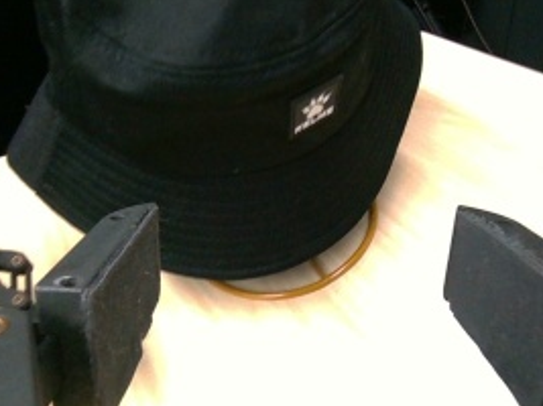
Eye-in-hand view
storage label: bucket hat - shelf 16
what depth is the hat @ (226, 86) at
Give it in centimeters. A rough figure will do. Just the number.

18

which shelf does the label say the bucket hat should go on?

it should go on shelf 16.

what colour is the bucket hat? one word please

black

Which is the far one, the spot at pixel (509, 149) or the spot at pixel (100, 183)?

spot at pixel (509, 149)

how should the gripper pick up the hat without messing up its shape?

pinch the brim gently and lift slowly so the fabric doesn't get crushed.

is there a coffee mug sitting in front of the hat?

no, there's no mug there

